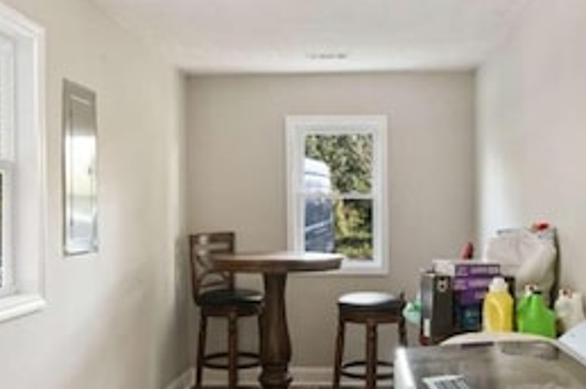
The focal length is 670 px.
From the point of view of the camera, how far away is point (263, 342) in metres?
4.13

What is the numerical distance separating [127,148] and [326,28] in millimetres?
1285

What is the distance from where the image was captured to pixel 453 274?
2929 millimetres

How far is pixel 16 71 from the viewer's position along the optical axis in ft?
8.87

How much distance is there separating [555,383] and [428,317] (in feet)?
4.74

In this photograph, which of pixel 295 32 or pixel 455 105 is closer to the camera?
pixel 295 32

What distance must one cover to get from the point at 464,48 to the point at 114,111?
7.06 ft

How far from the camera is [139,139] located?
4.01 metres

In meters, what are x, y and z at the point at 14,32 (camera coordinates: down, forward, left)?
(-0.60, 2.60, 1.02)

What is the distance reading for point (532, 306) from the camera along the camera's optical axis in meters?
2.55

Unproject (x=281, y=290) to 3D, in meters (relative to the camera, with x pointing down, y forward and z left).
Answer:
(0.59, 4.09, 0.06)

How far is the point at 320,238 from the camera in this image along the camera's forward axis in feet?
16.8

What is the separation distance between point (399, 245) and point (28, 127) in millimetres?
3007

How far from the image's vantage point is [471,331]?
9.47 feet

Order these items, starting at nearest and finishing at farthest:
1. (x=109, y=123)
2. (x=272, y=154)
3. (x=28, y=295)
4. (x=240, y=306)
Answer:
(x=28, y=295)
(x=109, y=123)
(x=240, y=306)
(x=272, y=154)

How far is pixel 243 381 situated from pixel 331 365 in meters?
0.66

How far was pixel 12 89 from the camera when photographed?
2.70 m

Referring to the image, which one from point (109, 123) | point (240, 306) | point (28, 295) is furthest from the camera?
point (240, 306)

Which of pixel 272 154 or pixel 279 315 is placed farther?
pixel 272 154

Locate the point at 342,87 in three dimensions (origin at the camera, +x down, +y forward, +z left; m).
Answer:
(-0.80, 5.05, -0.39)

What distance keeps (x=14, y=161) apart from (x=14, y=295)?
52cm

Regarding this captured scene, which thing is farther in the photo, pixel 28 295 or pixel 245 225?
pixel 245 225

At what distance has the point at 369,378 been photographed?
4.07 m
